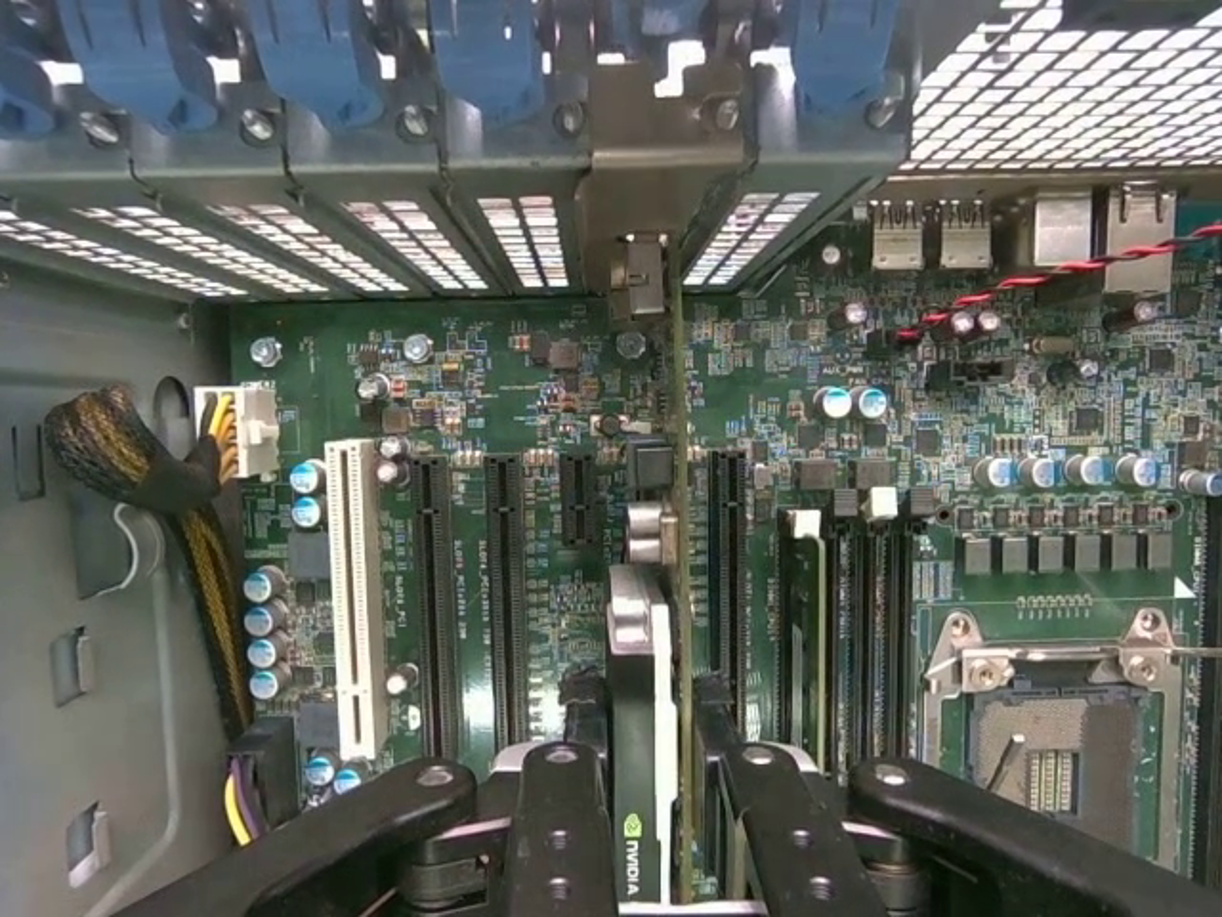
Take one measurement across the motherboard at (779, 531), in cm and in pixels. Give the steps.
True size ≈ 27.5 cm
Opposite edges: (243, 497), (1207, 559)
Apparent size = √((1207 − 243)² + (559 − 497)²) = 966 px
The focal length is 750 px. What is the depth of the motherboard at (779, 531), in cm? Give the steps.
Depth = focal length × true size ÷ apparent size = 750 × 27.5 ÷ 966 = 21.4 cm
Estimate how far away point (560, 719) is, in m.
0.214
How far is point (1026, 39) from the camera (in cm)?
10.9
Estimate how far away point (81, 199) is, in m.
0.106
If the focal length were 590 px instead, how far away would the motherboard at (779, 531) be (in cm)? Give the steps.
Depth = focal length × true size ÷ apparent size = 590 × 27.5 ÷ 966 = 16.8 cm
